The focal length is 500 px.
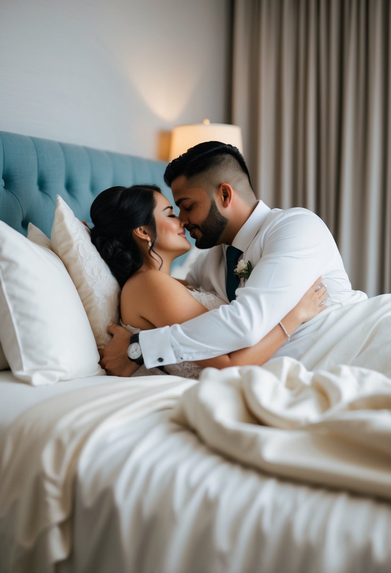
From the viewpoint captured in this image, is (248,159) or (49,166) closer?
(49,166)

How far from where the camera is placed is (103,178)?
241 centimetres

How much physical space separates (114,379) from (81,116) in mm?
1677

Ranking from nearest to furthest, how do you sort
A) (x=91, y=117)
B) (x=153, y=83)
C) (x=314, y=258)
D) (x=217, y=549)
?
(x=217, y=549), (x=314, y=258), (x=91, y=117), (x=153, y=83)

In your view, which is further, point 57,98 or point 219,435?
point 57,98

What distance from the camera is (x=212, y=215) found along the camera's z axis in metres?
2.11

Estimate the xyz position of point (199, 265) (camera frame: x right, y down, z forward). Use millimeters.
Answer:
(20, -103, 2412)

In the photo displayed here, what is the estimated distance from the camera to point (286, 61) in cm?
382

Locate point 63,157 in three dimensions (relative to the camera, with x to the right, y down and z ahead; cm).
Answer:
(-58, -57, 222)

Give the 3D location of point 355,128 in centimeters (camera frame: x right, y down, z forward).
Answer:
(116, -115, 366)

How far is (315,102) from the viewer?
3787 mm

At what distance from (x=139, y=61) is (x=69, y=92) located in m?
0.71

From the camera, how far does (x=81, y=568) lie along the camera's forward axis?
0.90 meters

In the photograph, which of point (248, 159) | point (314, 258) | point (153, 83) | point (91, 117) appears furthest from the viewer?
point (248, 159)

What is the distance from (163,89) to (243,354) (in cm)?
229

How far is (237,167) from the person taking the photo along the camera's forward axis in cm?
219

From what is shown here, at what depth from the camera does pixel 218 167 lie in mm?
2113

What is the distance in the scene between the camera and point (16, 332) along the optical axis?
1.35 meters

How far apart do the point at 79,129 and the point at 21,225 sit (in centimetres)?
84

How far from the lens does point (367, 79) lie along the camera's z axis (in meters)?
3.62

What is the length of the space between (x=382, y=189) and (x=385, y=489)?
3.21 meters

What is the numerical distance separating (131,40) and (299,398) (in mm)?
2668

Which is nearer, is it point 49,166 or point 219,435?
point 219,435
